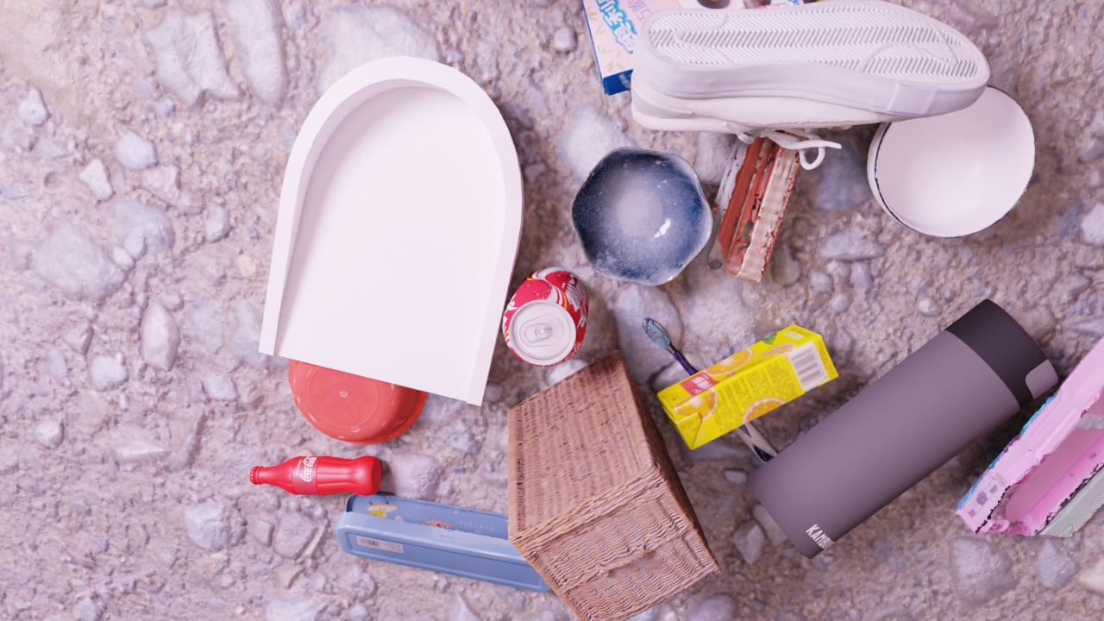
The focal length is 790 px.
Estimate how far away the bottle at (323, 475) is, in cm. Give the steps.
Opposite edges: (249, 475), (381, 475)
Actual size parallel to the image plane ≈ 12.2 cm
Size in pixels = 381 - 249 = 132 px
Distance = focal length * actual size / size in pixels = 790 * 12.2 / 132 = 73.0 cm
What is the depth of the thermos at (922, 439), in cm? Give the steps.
Opposite edges: (775, 523), (1030, 335)
Actual size parallel to the image plane ≈ 25.8 cm
Size in pixels = sqrt((1030 - 775)^2 + (523 - 335)^2) = 317 px
Distance = focal length * actual size / size in pixels = 790 * 25.8 / 317 = 64.3 cm
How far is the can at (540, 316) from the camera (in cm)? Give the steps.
Opposite edges: (545, 267), (545, 366)
Actual size parallel to the image plane ≈ 8.0 cm
Size in pixels = 366 - 267 = 99 px
Distance = focal length * actual size / size in pixels = 790 * 8.0 / 99 = 63.8 cm
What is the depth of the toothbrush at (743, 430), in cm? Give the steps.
Opposite edges: (644, 321), (771, 459)
Actual size parallel to the image plane ≈ 16.4 cm
Size in pixels = sqrt((771 - 644)^2 + (459 - 321)^2) = 188 px
Distance = focal length * actual size / size in pixels = 790 * 16.4 / 188 = 68.9 cm
